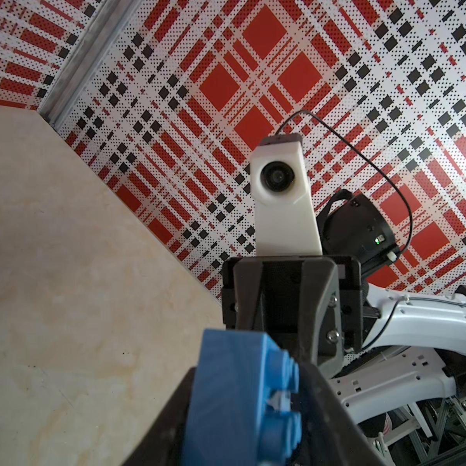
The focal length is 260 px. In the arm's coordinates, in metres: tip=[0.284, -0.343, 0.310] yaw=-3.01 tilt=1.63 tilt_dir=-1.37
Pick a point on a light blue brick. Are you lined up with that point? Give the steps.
Light blue brick: pixel (238, 394)
Where the gripper would land if lowered vertically: below the picture
Error right in the picture ≈ -0.016 m
Error up in the picture ≈ -0.021 m (measured parallel to the ground, though from here the point appears above the landing spot)
Picture right, in the arm's axes = (cos(yaw), sin(yaw)) = (cos(-3.01), sin(-3.01)) = (-0.991, -0.131)
Picture up, in the arm's axes = (-sin(yaw), cos(yaw)) = (0.131, -0.991)
Move = error right × picture right + error up × picture up = -0.016 × (-0.991, -0.131) + (-0.021) × (0.131, -0.991) = (0.013, 0.023) m
Goal = tip + move = (0.284, -0.343) + (0.013, 0.023) = (0.297, -0.320) m
Length of the move = √(0.013² + 0.023²) = 0.026 m
Lined up (within 0.02 m)? 0.026 ≥ 0.02, so no
